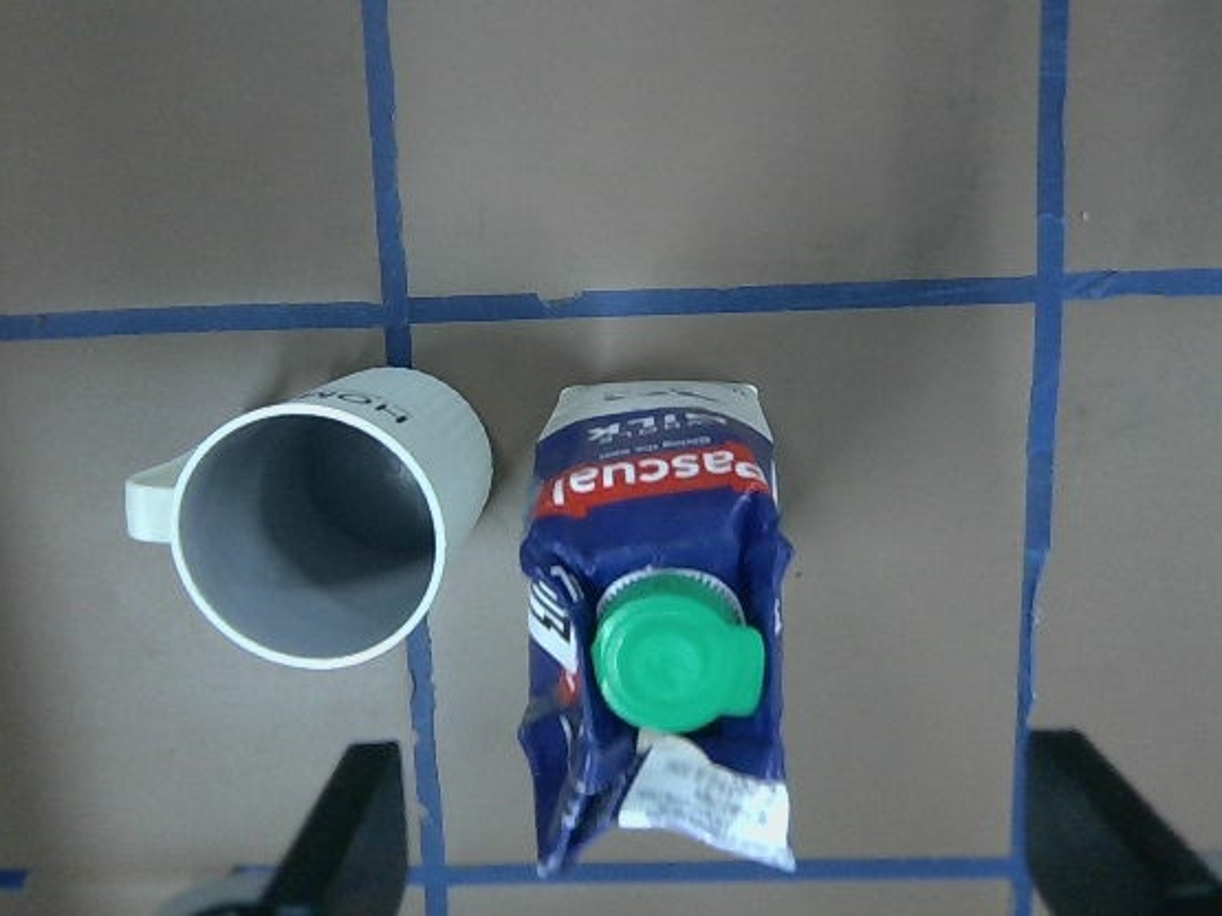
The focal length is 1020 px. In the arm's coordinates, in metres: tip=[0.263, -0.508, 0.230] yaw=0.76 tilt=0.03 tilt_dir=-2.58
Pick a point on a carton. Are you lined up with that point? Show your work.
Carton: pixel (657, 628)
Spot straight below the gripper: (695, 605)
Error right in the image ≈ -0.009 m
Error up in the image ≈ -0.004 m
Image right, in the arm's axes = (cos(yaw), sin(yaw)) = (cos(0.76), sin(0.76)) = (0.725, 0.689)
Image up, in the arm's axes = (-sin(yaw), cos(yaw)) = (-0.689, 0.725)
Move = error right × image right + error up × image up = -0.009 × (0.725, 0.689) + (-0.004) × (-0.689, 0.725) = (-0.004, -0.009) m
New position = tip + move = (0.263, -0.508) + (-0.004, -0.009) = (0.259, -0.517) m
Length of the move = √((-0.004)² + (-0.009)²) = 0.010 m
Lined up (within 0.02 m)? 0.010 < 0.02, so yes
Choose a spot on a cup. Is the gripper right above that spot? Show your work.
Cup: pixel (309, 531)
Spot straight below the gripper: (695, 605)
Error right in the image ≈ -0.143 m
Error up in the image ≈ -0.017 m, ignoring height (the point only appears above the landing spot because of the viewpoint)
Image right, in the arm's axes = (cos(yaw), sin(yaw)) = (cos(0.76), sin(0.76)) = (0.725, 0.689)
Image up, in the arm's axes = (-sin(yaw), cos(yaw)) = (-0.689, 0.725)
Move = error right × image right + error up × image up = -0.143 × (0.725, 0.689) + (-0.017) × (-0.689, 0.725) = (-0.092, -0.111) m
New position = tip + move = (0.263, -0.508) + (-0.092, -0.111) = (0.171, -0.619) m
Length of the move = √((-0.092)² + (-0.111)²) = 0.144 m
Lined up (within 0.02 m)? 0.144 ≥ 0.02, so no
